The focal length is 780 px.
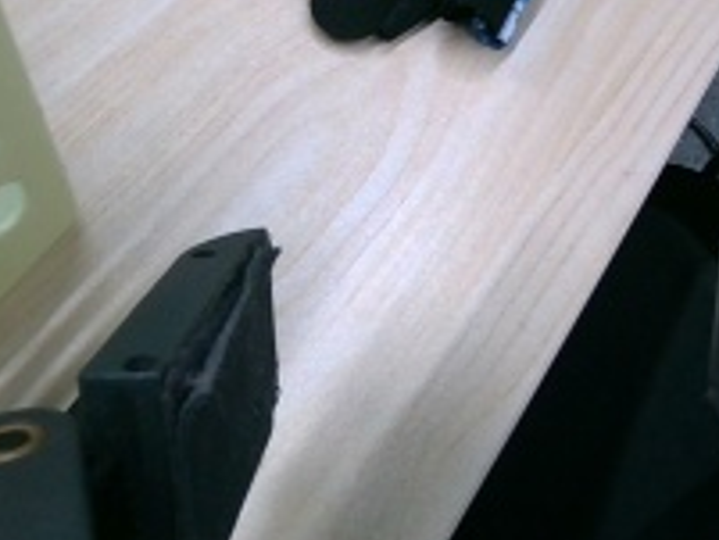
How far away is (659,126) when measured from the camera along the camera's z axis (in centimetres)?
16.6

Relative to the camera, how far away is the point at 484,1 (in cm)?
16.6

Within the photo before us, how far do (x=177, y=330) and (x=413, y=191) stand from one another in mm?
86

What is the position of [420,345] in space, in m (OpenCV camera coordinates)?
(0.011, 0.013, 0.140)

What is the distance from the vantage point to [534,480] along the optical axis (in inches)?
10.01

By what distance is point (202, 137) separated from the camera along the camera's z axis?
0.158m

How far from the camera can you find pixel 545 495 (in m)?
0.253

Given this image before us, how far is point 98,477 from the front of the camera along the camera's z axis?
6.9 cm

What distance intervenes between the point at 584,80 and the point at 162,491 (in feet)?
0.447

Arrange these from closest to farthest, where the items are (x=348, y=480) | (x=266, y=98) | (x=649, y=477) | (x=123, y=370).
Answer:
(x=123, y=370)
(x=348, y=480)
(x=266, y=98)
(x=649, y=477)

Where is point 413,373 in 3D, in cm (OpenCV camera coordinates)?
(1.0, 1.8, 13.8)

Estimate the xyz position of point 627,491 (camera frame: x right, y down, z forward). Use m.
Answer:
(0.086, 0.071, 0.245)

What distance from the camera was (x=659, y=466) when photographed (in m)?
0.243

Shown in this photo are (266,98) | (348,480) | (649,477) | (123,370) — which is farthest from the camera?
(649,477)

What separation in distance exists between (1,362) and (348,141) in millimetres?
74

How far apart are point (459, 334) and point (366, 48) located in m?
0.070

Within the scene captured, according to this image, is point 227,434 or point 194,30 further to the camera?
point 194,30

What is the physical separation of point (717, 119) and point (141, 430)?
98.5 centimetres

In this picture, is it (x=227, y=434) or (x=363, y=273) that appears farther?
(x=363, y=273)

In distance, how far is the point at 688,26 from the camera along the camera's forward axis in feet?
0.592

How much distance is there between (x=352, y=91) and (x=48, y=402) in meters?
0.084

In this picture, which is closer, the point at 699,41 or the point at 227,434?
the point at 227,434

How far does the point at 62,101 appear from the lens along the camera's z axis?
0.523 feet
